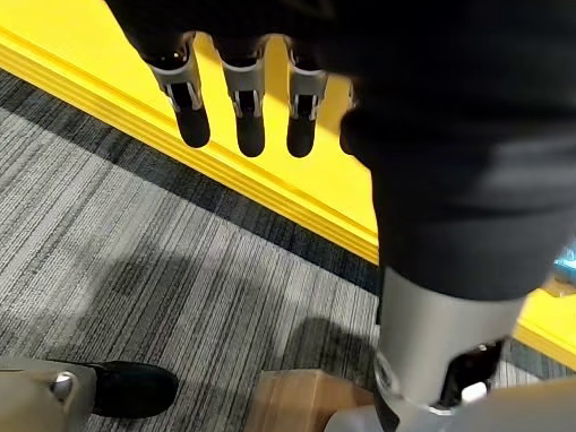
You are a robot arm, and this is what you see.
### What's the depth of the spot at pixel x=23, y=215 in this frame (centimeters)?
49.3

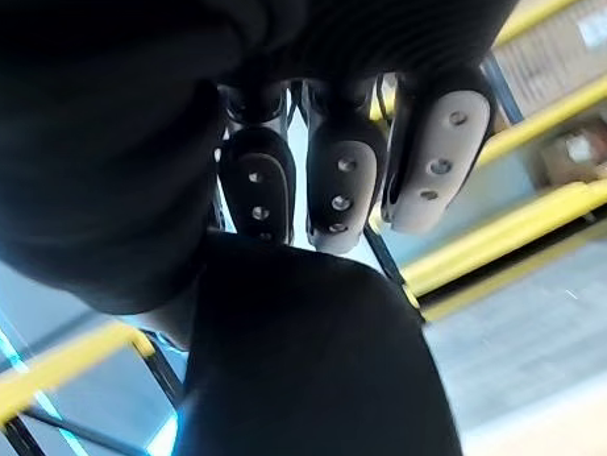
### What's the depth of the black housing at x=314, y=414 in this frame (centimeters)?
6.4

